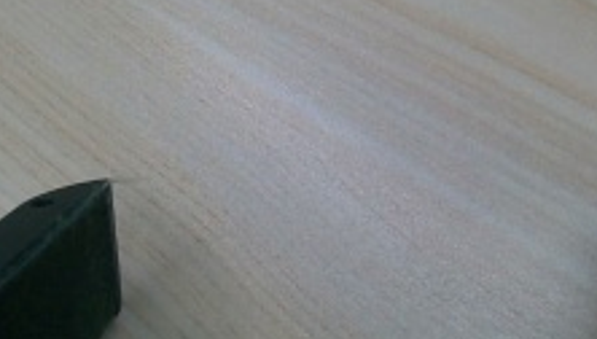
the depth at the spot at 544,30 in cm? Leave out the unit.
12.3

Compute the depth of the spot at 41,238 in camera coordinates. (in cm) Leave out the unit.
6.7

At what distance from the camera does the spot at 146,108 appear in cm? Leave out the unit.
12.0

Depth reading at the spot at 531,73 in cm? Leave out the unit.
11.8

